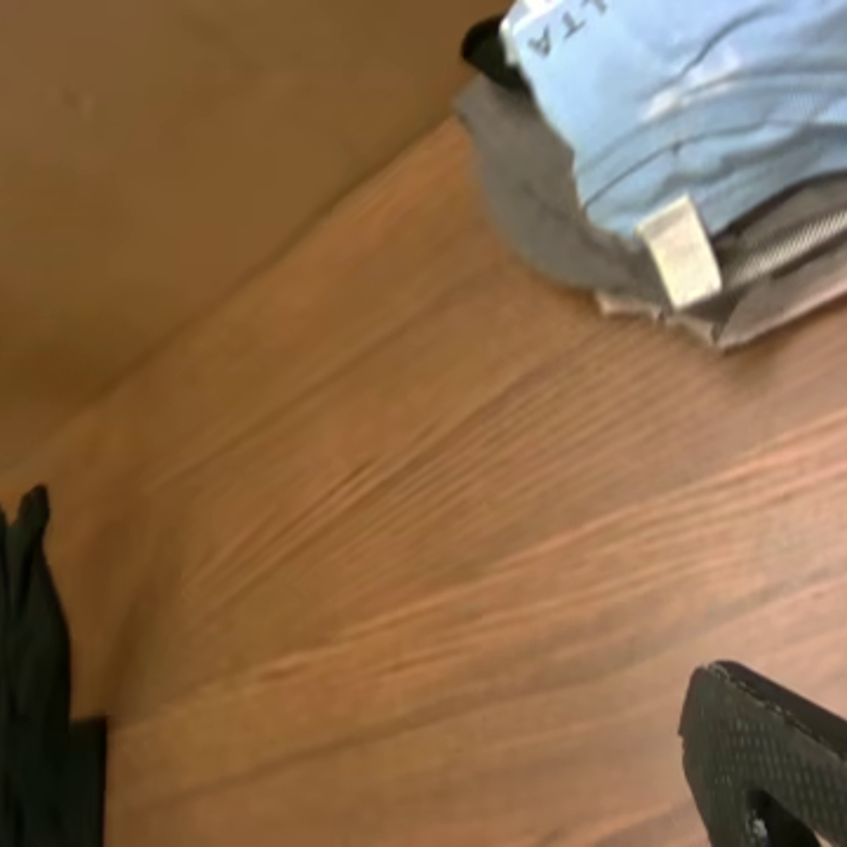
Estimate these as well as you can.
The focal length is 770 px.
Compute the up-down displacement of the cloth at (711, 102) from the gripper's pointing axis in the end effector's frame. Spell it out.
two inches up
